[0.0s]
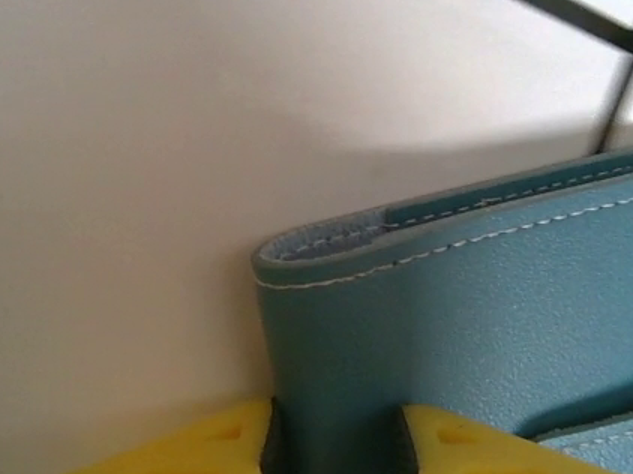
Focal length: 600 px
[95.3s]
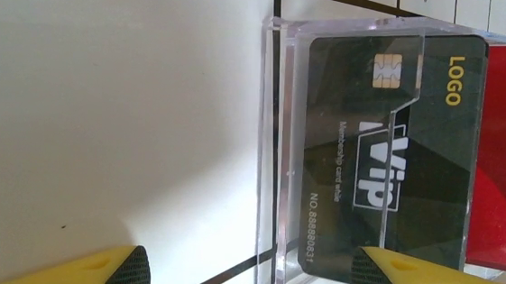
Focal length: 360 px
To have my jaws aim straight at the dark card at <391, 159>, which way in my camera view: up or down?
up
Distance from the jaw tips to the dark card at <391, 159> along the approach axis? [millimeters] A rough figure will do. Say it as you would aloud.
thirty-four millimetres
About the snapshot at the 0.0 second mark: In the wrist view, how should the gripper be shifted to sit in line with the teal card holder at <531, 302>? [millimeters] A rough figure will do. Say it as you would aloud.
twenty-nine millimetres right, nineteen millimetres up
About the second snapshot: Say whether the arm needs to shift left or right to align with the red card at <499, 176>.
right
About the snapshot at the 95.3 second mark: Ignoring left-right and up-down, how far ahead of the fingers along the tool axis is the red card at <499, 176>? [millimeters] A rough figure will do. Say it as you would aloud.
forty-seven millimetres
